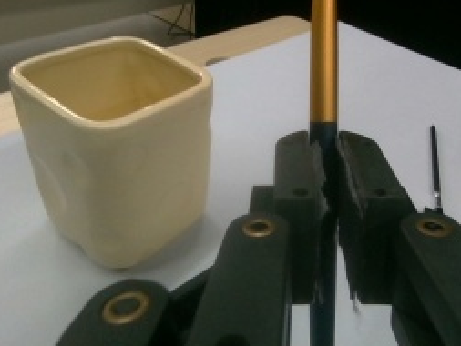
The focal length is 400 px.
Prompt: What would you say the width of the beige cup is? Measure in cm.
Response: 9.7

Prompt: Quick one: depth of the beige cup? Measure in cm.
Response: 25.6

